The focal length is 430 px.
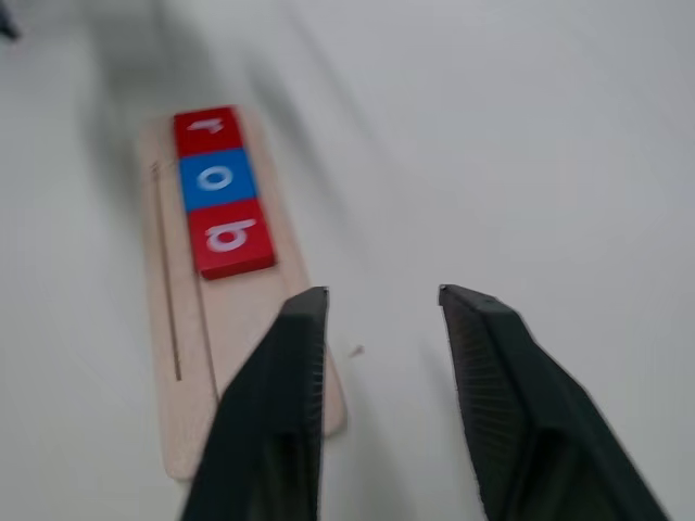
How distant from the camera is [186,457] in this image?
13.2 centimetres

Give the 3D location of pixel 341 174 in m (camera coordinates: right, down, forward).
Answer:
(0.000, -0.041, 0.205)

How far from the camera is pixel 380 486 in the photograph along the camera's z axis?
0.131 metres

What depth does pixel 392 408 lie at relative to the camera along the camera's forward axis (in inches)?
5.66

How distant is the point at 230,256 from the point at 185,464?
0.072 meters

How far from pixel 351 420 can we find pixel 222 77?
0.195 metres

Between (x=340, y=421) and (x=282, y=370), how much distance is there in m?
0.084

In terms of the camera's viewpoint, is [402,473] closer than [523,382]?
No

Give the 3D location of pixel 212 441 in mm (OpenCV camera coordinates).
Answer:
(-19, 26, 61)

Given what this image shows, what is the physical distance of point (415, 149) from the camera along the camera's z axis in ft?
0.716

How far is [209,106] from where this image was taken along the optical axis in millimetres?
223

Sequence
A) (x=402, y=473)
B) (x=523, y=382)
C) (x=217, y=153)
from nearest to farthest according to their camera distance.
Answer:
(x=523, y=382) < (x=402, y=473) < (x=217, y=153)

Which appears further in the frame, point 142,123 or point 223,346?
point 142,123

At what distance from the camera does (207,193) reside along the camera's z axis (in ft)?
0.581

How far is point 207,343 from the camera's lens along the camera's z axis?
0.150 metres

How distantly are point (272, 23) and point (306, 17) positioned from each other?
2.3 centimetres

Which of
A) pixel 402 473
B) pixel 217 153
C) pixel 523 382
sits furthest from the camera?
pixel 217 153

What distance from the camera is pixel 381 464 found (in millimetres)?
135

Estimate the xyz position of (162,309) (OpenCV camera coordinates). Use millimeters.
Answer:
(-67, 18, 158)

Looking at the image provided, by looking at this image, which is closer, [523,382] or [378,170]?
[523,382]

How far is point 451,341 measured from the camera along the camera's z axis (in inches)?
3.72

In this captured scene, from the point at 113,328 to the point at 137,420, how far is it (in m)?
0.036

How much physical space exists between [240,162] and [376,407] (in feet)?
0.386
